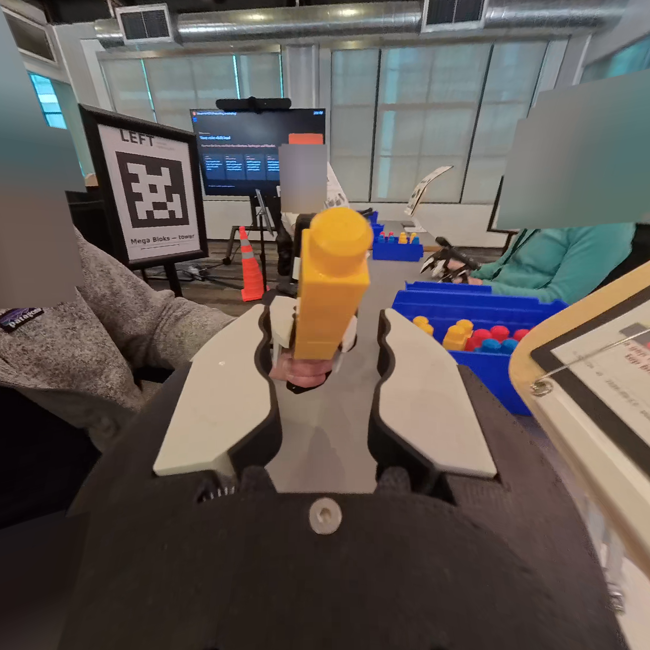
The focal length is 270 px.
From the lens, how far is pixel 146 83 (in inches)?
165.41

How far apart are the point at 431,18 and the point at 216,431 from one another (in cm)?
475.8

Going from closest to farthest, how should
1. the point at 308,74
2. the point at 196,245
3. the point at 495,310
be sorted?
the point at 495,310
the point at 196,245
the point at 308,74

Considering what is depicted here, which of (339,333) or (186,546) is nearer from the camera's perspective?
(186,546)

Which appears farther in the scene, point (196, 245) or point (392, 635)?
point (196, 245)

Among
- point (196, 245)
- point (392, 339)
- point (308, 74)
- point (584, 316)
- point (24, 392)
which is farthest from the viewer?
point (308, 74)

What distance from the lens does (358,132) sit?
434.6 centimetres

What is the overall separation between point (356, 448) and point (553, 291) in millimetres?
991

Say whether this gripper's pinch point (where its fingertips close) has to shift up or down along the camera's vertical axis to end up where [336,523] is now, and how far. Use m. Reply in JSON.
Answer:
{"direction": "down", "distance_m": 0.045}

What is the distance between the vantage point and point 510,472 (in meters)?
0.06

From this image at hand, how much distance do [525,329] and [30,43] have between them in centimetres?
666.3

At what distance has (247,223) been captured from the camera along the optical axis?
4909 mm

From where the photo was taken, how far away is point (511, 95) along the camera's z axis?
12.870ft

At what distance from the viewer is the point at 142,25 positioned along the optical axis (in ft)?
11.07

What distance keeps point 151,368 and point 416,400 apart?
0.54 metres

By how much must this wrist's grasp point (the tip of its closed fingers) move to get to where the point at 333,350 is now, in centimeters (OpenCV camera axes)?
(0.6, 2.6, 5.5)

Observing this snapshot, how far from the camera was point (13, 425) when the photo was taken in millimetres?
257

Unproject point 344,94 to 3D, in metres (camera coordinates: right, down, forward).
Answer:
(0.301, -3.504, 4.142)

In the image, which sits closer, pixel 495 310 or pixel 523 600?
pixel 523 600

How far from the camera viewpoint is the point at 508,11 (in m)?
3.04

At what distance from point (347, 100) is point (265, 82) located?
1.26 meters

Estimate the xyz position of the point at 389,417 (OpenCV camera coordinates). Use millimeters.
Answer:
(17, 25, 74)

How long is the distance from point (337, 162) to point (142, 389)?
4.95m

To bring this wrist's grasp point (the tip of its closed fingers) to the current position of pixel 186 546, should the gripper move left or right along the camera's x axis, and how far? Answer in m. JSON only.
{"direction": "left", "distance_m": 0.024}

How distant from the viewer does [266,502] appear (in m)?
0.05

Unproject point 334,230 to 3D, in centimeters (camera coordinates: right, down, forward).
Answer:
(0.4, -4.0, 11.5)

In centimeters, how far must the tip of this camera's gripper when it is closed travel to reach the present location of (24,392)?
32.0
